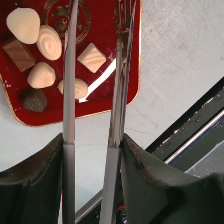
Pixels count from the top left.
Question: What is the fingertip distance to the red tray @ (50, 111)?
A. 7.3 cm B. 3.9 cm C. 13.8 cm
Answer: C

